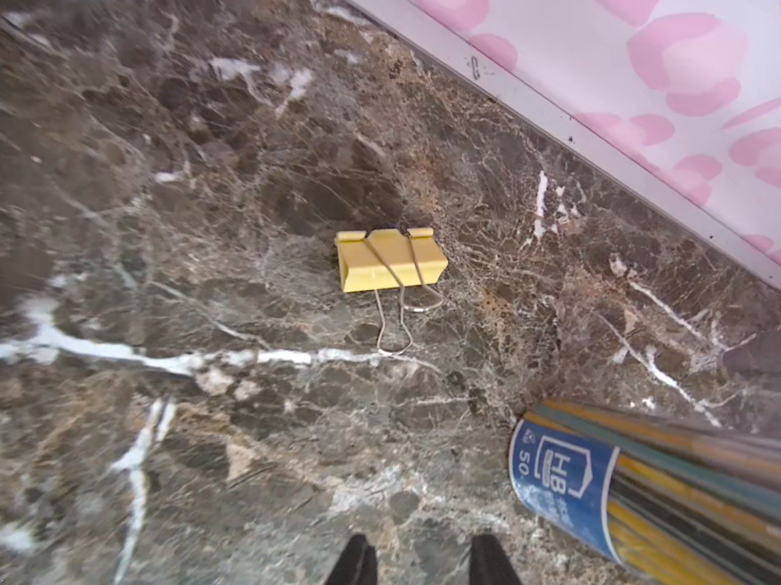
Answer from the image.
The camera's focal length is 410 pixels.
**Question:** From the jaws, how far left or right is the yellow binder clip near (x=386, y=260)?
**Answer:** 1.8 cm left

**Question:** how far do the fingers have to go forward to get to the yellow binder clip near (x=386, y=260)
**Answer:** around 12.3 cm

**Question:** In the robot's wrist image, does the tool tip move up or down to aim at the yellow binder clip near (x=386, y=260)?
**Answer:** up

